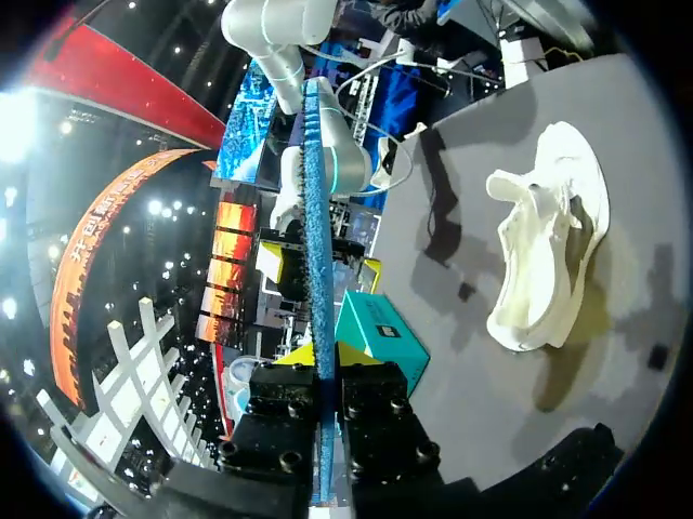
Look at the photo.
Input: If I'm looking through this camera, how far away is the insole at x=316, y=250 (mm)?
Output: 74
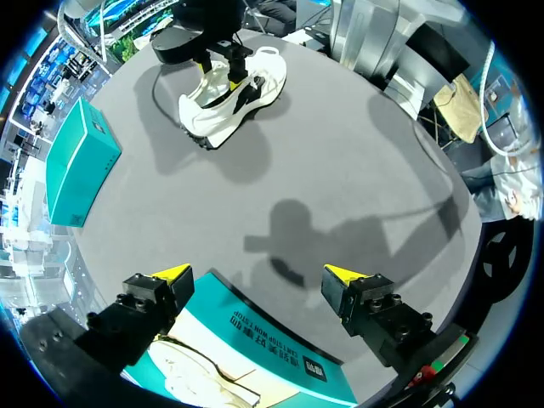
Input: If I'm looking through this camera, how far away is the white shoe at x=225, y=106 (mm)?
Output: 275
